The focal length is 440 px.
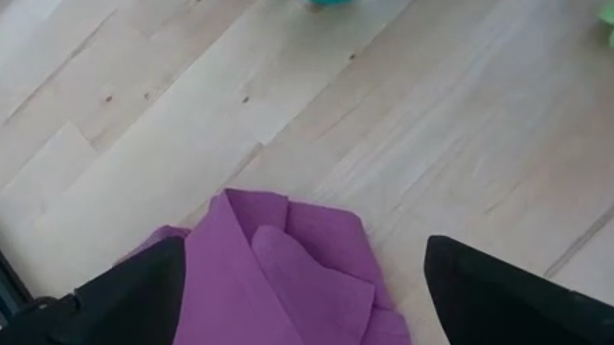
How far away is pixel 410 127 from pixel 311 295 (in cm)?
13.6

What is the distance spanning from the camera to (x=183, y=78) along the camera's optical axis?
1.133 feet

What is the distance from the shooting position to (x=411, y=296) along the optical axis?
0.945 ft

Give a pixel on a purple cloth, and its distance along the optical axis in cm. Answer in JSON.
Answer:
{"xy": [285, 293], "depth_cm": 23.7}

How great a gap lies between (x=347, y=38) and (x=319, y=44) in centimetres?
2.0

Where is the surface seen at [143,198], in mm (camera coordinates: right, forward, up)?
(-125, 328, -20)

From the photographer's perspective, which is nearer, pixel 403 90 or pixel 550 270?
pixel 550 270

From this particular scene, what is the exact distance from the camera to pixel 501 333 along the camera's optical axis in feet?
0.261

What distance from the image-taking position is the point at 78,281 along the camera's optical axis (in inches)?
12.61

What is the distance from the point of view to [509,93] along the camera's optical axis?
0.308m

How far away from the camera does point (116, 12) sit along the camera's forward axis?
0.368 m

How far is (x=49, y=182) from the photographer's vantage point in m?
0.342

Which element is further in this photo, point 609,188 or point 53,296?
point 53,296

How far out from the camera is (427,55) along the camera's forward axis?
0.322 metres

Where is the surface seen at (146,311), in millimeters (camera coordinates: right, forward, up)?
(-30, 79, -26)

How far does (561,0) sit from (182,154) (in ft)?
0.944

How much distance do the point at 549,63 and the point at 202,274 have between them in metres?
0.263
